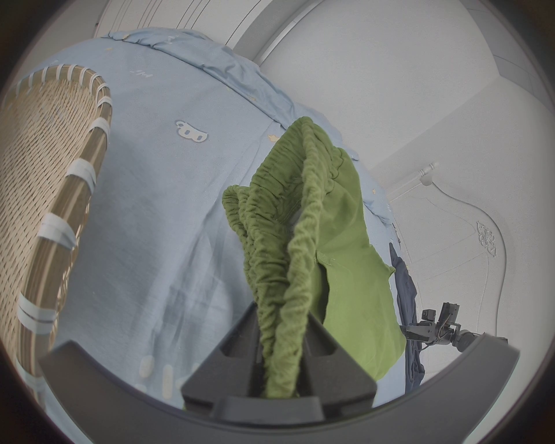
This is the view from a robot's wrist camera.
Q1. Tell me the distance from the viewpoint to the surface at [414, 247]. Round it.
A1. 77 centimeters

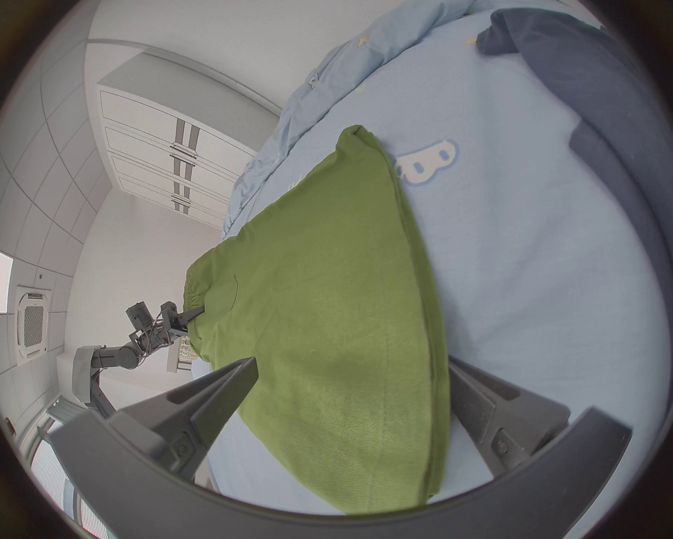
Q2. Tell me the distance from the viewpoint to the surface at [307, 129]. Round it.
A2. 38 centimeters

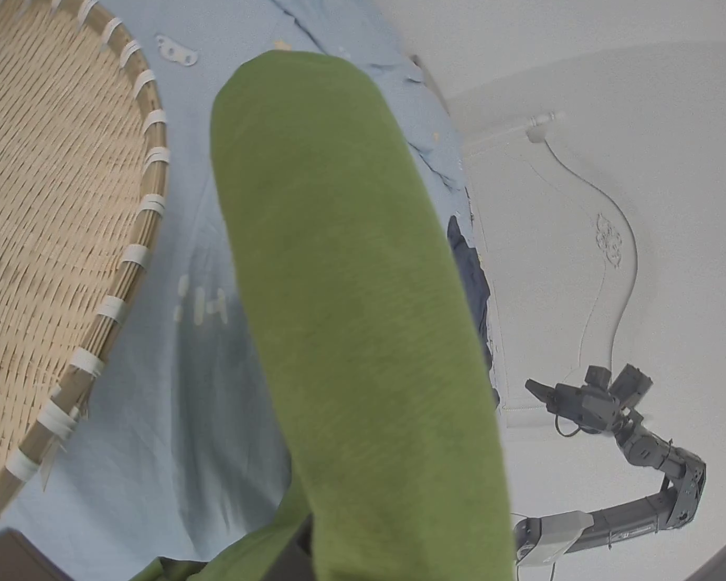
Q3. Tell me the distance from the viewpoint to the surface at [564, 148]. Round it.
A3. 98 centimeters

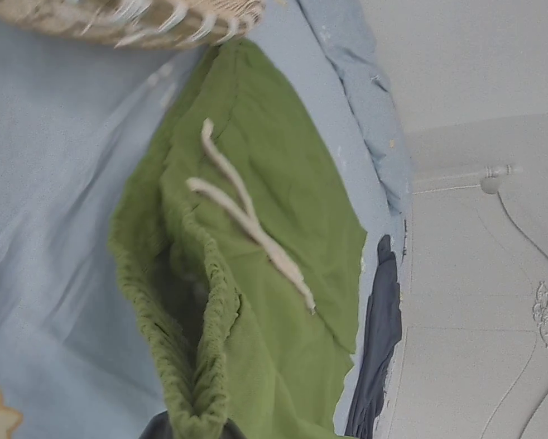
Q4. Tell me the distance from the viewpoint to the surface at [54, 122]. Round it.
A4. 13 centimeters

